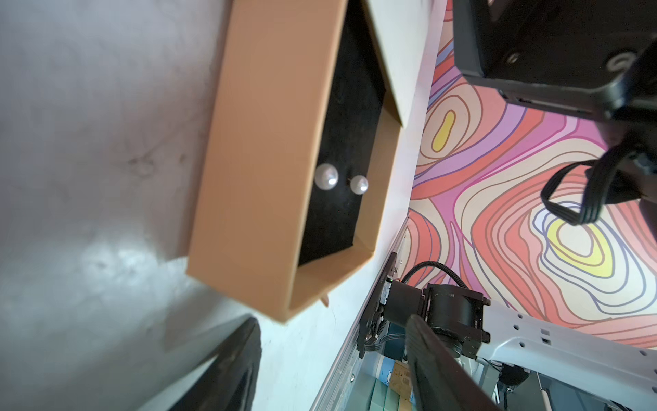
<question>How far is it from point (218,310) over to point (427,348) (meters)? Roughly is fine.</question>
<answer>0.07 m.</answer>
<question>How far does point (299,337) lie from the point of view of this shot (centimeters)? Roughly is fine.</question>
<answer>14 cm.</answer>
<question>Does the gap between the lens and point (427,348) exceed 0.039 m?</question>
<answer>Yep.</answer>
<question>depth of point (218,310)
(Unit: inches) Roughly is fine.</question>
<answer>3 in.</answer>
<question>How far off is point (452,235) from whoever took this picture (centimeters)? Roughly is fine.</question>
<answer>61 cm.</answer>
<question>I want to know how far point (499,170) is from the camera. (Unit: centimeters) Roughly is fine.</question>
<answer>52 cm.</answer>
